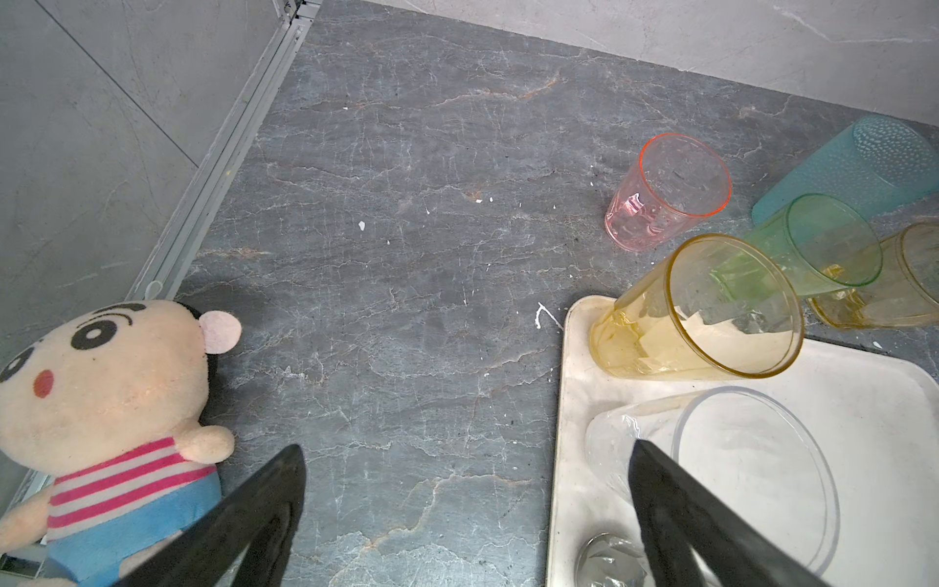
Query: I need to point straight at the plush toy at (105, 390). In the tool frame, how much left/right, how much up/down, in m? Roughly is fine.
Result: left by 0.22 m, then down by 0.06 m
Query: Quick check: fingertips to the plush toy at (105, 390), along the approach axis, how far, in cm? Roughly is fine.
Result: 9 cm
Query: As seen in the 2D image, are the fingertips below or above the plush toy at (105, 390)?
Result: below
